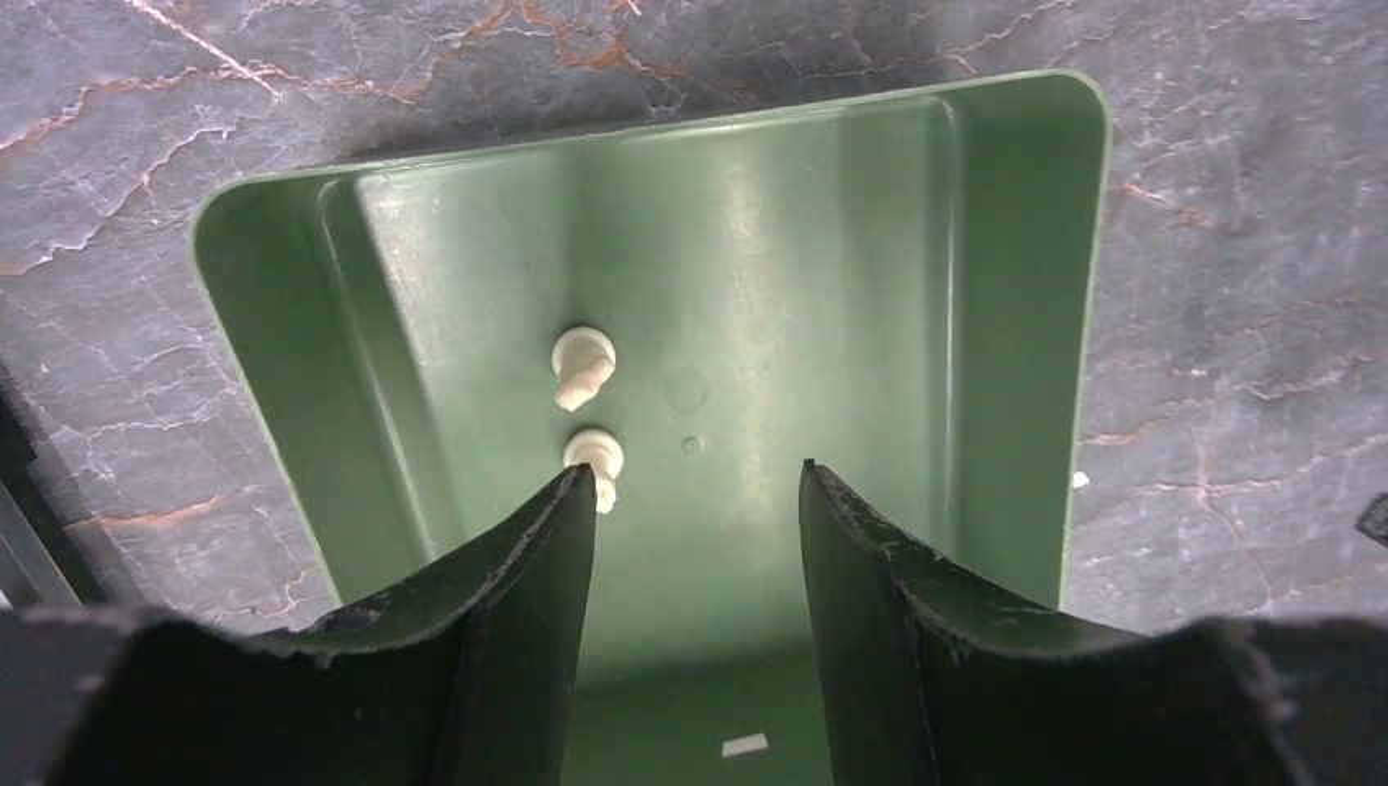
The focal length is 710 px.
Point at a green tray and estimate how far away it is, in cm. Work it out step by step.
Position in the image: (822, 257)
Opposite edges: (643, 128), (724, 732)
Size in the image = √((724 - 643)² + (732 - 128)²) = 609 px
Physical size ≈ 19.3 cm
Distance from the camera = focal length × physical size / size in the image = 710 × 19.3 / 609 = 22.5 cm
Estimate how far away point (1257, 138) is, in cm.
21.9
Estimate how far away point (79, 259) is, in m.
0.17
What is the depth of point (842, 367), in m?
0.22
